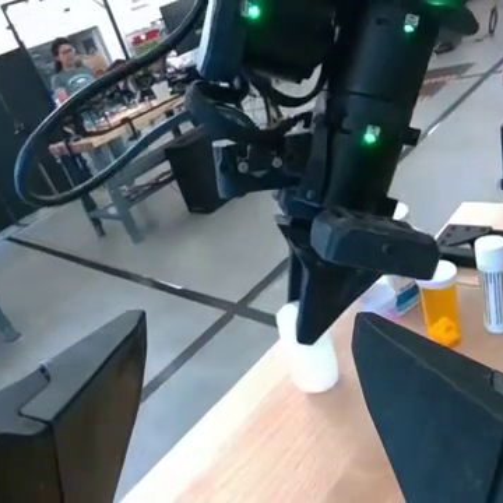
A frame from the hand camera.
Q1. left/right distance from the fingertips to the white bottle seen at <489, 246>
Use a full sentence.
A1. Measured sideways from the fingers, the position of the white bottle seen at <489, 246> is 16.5 cm to the right.

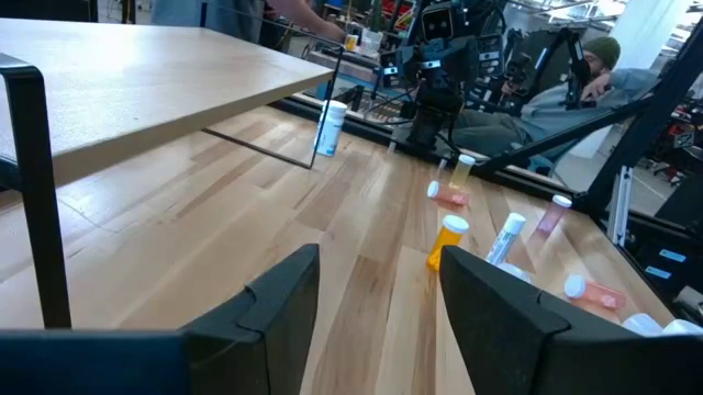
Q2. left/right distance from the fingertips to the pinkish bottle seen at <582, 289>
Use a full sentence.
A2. Measured sideways from the fingers, the position of the pinkish bottle seen at <582, 289> is 25.9 cm to the right.

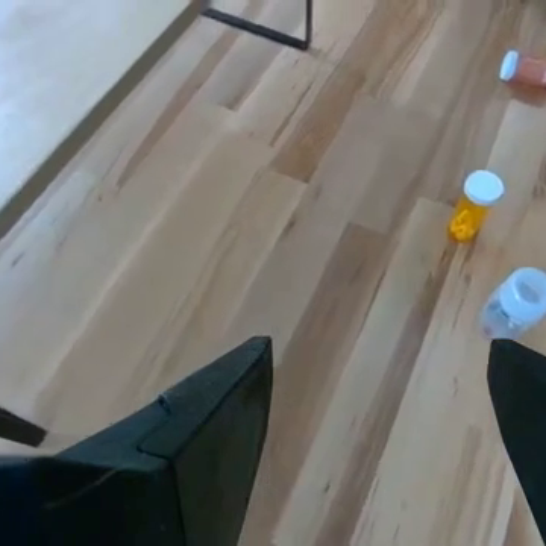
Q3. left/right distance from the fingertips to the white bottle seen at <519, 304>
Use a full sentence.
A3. Measured sideways from the fingers, the position of the white bottle seen at <519, 304> is 9.9 cm to the right.

